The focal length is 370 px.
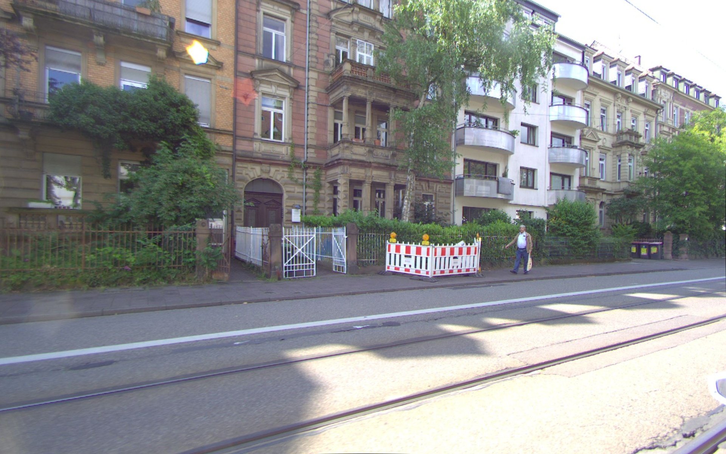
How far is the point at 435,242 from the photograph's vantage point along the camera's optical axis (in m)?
14.1

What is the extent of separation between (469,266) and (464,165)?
1703cm

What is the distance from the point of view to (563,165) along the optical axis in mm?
28202

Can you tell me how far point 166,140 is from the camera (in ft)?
44.1

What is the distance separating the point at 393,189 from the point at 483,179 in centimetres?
590

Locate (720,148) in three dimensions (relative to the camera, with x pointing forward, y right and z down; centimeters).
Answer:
(2562, 2440, -534)

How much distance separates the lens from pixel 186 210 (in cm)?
1184

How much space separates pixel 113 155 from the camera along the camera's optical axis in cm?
1378

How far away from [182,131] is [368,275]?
8.52m

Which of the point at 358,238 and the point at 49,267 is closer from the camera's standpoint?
the point at 49,267

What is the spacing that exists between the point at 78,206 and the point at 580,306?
14.5m

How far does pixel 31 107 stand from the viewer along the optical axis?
12.5m

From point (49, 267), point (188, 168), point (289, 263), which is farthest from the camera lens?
point (188, 168)

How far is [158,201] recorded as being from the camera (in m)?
12.0

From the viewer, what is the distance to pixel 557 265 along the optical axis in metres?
16.0

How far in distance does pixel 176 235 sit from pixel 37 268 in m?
2.84

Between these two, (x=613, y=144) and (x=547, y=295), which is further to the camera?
(x=613, y=144)

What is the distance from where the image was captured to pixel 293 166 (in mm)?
17334

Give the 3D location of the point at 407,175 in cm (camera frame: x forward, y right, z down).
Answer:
(1642, 183, -230)

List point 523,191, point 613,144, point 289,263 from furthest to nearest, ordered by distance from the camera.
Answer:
1. point 613,144
2. point 523,191
3. point 289,263

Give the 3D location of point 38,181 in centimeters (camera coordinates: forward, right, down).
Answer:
(1277, -1124, -158)

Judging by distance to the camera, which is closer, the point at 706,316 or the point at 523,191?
the point at 706,316

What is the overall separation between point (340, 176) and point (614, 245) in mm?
16205
